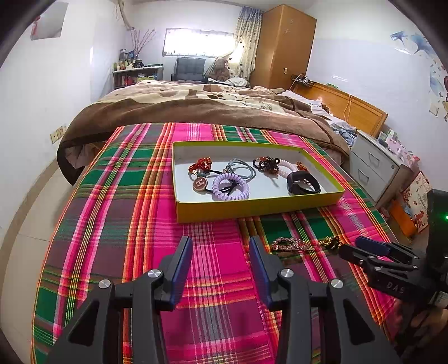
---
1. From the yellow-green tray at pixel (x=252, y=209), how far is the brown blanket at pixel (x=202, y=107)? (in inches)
Around 30.0 inches
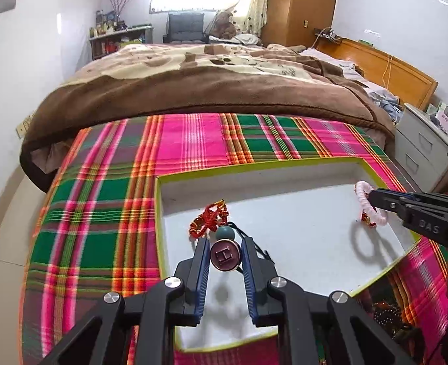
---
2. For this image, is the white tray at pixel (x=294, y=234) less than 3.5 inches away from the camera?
No
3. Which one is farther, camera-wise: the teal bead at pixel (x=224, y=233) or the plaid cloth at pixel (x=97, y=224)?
The plaid cloth
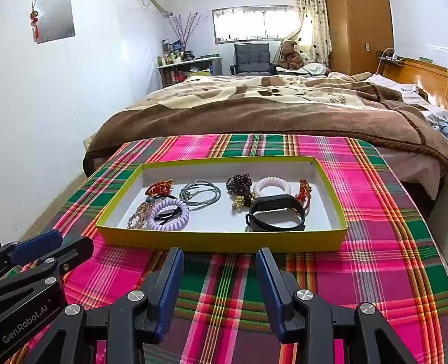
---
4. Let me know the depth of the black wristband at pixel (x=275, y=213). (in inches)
Around 10.2 inches
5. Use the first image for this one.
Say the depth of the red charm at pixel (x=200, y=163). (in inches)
Around 10.4 inches
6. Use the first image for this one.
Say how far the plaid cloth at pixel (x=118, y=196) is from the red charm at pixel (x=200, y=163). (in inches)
Around 5.3 inches
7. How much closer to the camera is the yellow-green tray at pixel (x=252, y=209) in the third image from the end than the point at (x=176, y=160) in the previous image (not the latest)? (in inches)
2.0 inches
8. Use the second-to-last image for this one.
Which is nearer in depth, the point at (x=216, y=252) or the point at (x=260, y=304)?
The point at (x=260, y=304)
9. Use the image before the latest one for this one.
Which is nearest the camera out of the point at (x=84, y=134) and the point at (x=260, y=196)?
The point at (x=260, y=196)
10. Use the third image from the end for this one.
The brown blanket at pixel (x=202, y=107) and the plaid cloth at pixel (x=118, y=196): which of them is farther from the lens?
The brown blanket
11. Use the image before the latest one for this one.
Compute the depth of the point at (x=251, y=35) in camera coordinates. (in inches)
Around 85.5 inches
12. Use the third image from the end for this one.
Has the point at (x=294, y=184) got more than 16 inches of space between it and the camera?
No
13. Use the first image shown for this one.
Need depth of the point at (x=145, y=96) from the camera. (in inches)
Around 29.2 inches
